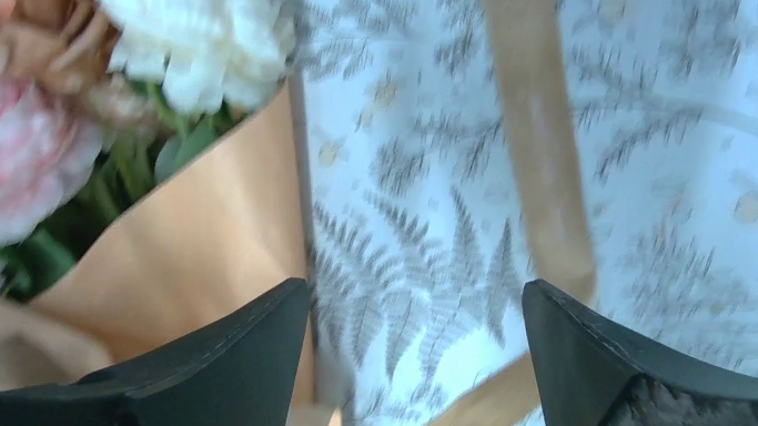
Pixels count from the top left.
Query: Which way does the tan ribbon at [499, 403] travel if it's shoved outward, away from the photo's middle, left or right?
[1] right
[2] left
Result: 1
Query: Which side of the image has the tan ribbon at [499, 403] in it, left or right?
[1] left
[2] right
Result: 2
